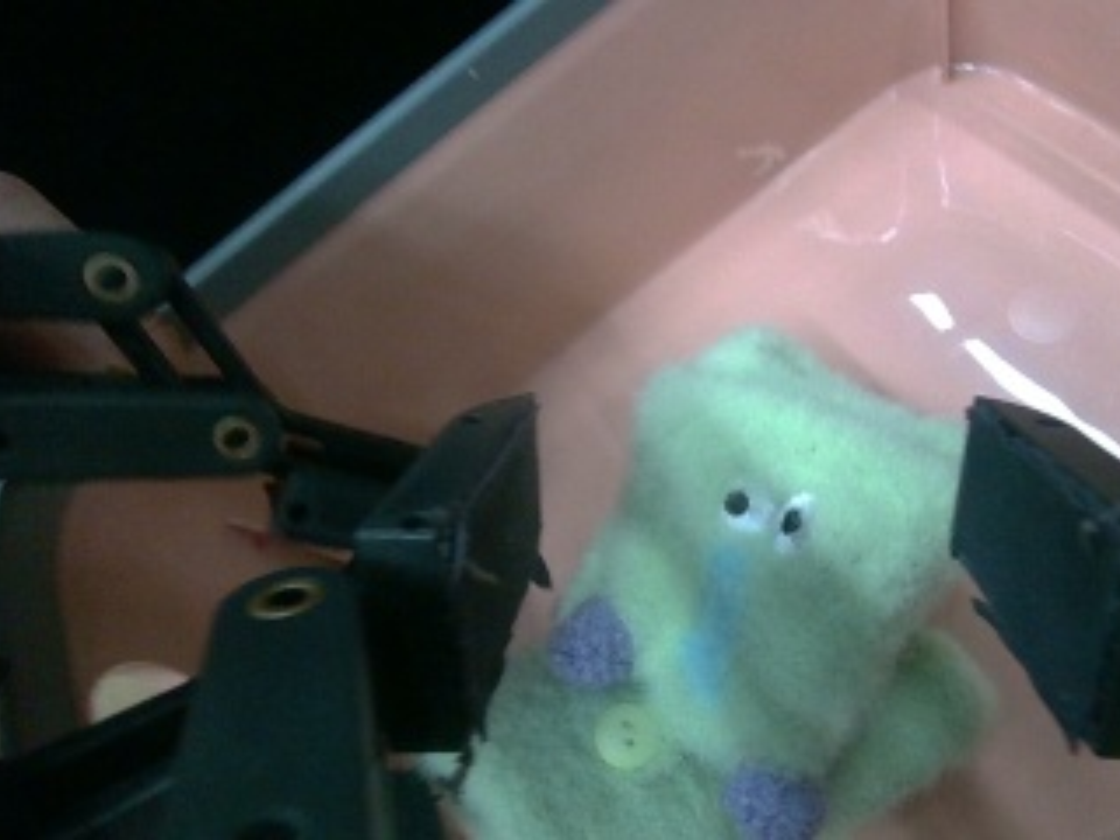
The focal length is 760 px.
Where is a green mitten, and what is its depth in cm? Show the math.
Position in the image: (733, 705)
Edge pixels: (586, 564), (963, 750)
Apparent size = sqrt((963 - 586)^2 + (750 - 564)^2) = 420 px
Real size: about 7.5 cm
Depth = focal length * real size / apparent size = 760 * 7.5 / 420 = 13.6 cm
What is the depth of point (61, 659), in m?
0.142
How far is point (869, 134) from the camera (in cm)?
22.5
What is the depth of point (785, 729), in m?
0.120
